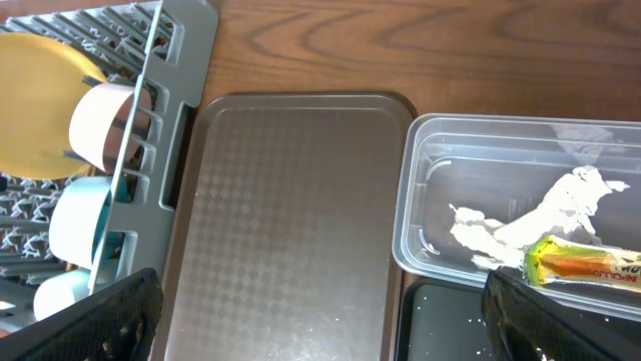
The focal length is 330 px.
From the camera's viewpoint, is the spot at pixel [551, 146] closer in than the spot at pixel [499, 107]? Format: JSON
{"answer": true}

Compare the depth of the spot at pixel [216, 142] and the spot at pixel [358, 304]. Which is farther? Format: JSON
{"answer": "spot at pixel [216, 142]"}

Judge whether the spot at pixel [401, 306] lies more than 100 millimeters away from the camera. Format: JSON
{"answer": true}

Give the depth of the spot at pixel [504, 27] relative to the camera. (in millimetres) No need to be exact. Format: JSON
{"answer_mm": 367}

